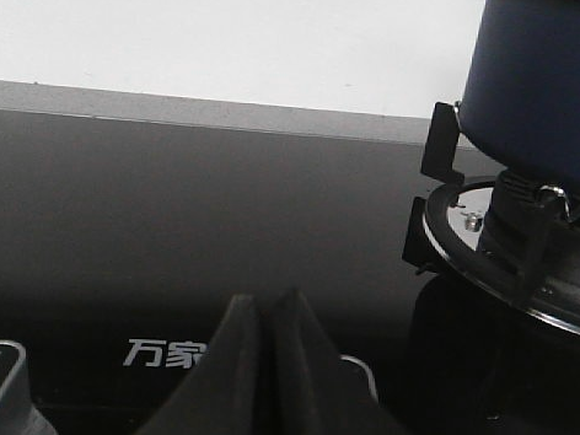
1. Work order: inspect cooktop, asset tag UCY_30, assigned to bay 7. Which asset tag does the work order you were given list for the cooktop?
UCY_30
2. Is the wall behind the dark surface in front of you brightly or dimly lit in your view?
The wall looks very bright, almost plain white.
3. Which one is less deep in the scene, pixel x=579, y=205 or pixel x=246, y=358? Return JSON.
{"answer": "pixel x=246, y=358"}
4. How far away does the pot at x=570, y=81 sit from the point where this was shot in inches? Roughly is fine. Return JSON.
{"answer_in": 10}
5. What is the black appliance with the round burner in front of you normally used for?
It is normally used for heating and cooking food.
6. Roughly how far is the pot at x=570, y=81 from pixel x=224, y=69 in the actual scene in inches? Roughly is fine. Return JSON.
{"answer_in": 14}
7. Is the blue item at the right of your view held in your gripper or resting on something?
It is resting on the burner's supports.
